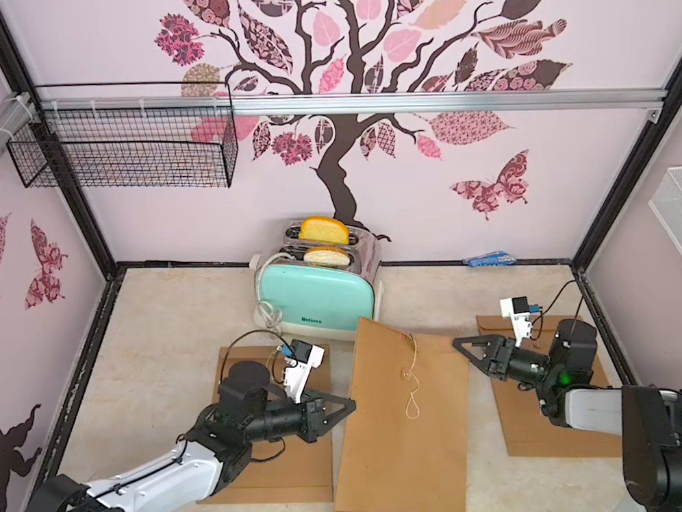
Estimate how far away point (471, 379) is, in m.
0.900
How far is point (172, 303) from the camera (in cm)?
117.1
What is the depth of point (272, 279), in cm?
98.3
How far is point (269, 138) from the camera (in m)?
1.024
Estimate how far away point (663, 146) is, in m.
0.986
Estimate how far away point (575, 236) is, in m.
1.208
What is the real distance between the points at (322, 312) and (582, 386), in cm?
49.8
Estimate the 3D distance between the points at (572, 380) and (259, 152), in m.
0.739
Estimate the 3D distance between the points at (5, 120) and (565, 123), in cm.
103.9
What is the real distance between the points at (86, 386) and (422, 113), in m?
0.877
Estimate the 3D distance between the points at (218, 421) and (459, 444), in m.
0.440
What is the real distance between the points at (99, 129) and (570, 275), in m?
1.097
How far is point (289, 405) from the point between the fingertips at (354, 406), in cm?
11.8
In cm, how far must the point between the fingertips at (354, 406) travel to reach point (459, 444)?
22.4
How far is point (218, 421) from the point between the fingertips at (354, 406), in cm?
22.5
